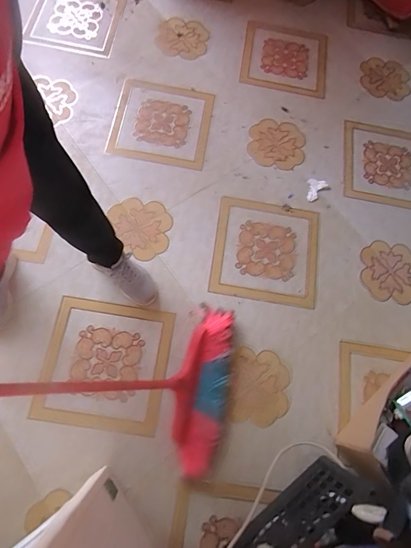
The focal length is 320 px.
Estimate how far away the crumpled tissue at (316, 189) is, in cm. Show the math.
Opposite edges: (312, 178), (312, 202)
Real size ≈ 8.3 cm
Size in pixels = 202 − 178 = 24 px
Distance = focal length × real size / size in pixels = 320 × 8.3 / 24 = 110.7 cm
